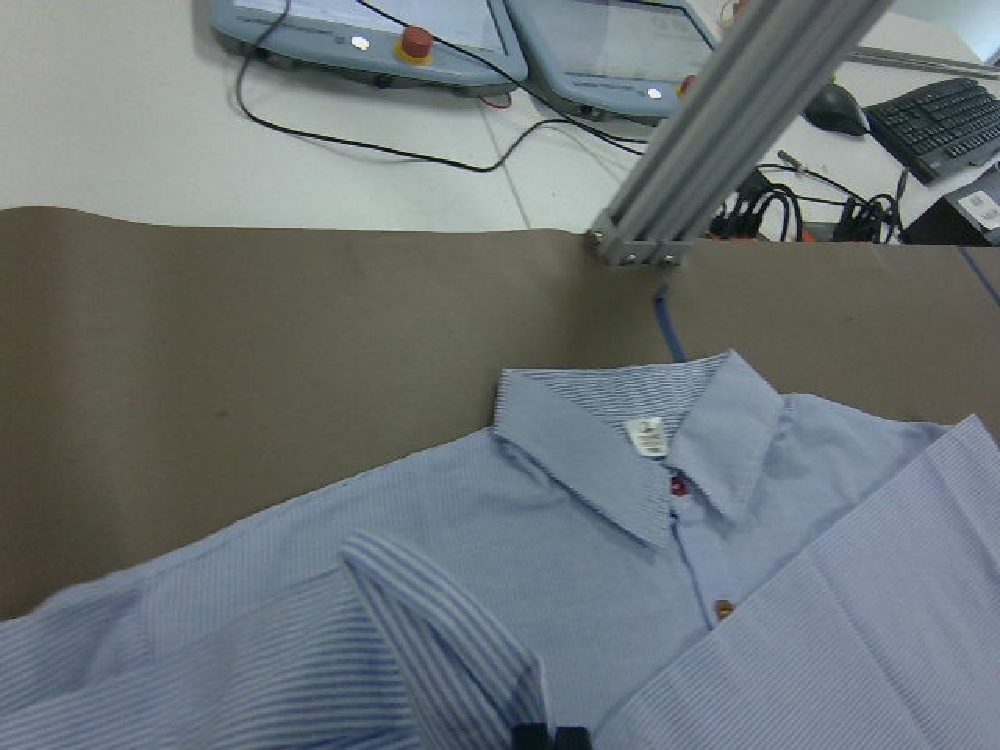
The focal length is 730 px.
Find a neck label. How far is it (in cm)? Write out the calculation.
Location: (644, 436)
Opposite edges: (646, 417), (646, 457)
Size in the image = 457 − 417 = 40 px
True size ≈ 2.5 cm
Depth = focal length × true size / size in the image = 730 × 2.5 / 40 = 45.6 cm
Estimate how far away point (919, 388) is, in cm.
58.0
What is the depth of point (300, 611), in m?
0.238
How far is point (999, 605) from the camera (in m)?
0.480
